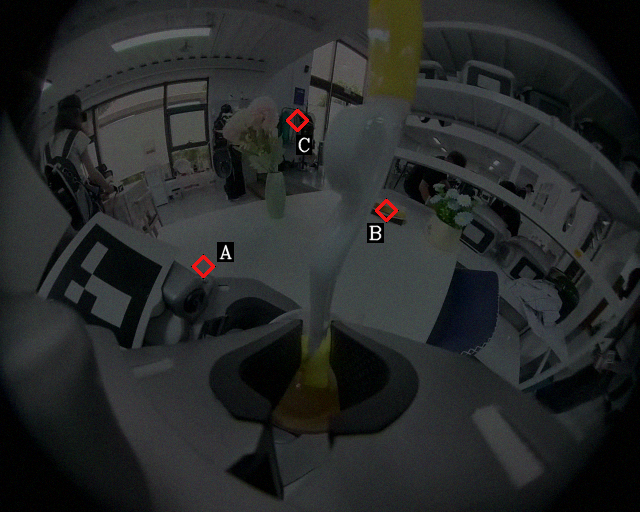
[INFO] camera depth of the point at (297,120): 2794 millimeters
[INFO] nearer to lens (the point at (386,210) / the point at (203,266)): the point at (203,266)
